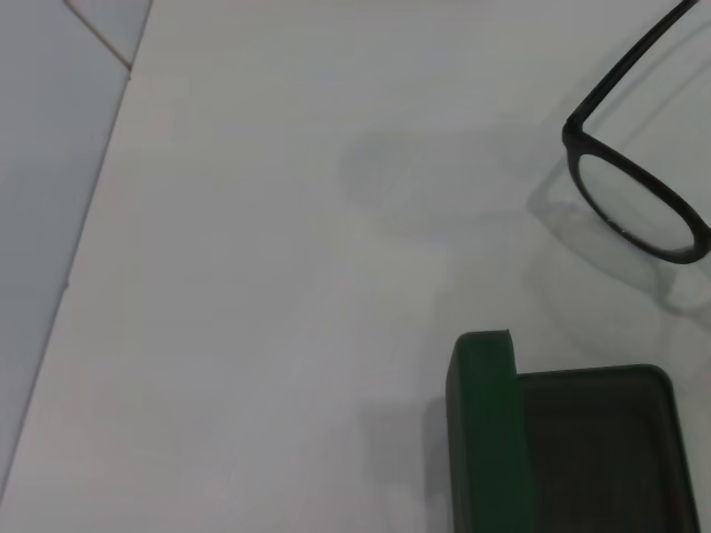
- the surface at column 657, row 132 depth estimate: 29.6 centimeters
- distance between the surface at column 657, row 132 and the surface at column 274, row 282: 18.6 centimeters
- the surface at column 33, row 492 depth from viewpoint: 33.5 centimeters
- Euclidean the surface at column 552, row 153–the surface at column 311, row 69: 14.5 centimeters
